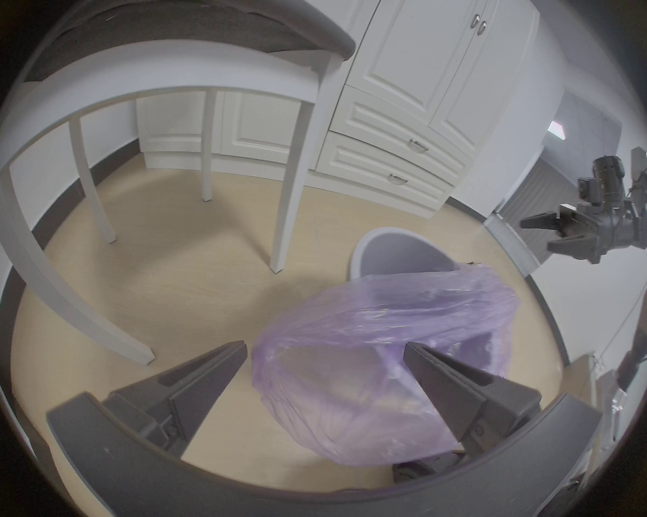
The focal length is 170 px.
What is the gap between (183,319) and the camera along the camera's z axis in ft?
0.89

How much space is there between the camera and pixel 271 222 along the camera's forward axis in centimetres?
53.4

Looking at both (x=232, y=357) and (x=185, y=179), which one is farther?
(x=185, y=179)

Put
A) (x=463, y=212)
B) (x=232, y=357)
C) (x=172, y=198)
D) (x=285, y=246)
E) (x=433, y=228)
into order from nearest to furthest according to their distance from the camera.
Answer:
(x=232, y=357), (x=285, y=246), (x=172, y=198), (x=433, y=228), (x=463, y=212)

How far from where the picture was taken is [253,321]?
32.4 centimetres

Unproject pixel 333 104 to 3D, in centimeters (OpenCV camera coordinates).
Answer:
(3.6, -55.9, 50.1)

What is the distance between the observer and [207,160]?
0.40 meters

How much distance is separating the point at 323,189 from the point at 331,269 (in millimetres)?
477

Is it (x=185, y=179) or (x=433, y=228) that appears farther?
(x=433, y=228)

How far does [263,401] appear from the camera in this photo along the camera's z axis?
0.23 m

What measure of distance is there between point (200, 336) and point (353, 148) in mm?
793

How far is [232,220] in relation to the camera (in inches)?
19.20

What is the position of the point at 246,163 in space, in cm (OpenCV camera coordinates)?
(-32.3, -40.4, 63.9)

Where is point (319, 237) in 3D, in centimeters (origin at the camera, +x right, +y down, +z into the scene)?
(-1.2, -7.1, 55.8)

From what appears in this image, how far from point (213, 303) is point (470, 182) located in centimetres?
224.7

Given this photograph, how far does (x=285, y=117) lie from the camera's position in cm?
52.0

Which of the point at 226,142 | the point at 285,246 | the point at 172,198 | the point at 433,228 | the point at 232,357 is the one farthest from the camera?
the point at 433,228

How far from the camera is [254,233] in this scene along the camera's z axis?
18.89 inches

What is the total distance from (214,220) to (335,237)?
38.7 centimetres

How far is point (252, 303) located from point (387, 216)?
0.73m

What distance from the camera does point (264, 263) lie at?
42.3 centimetres

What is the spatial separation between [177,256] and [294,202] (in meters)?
0.33

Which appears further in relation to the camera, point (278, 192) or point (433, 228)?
point (433, 228)
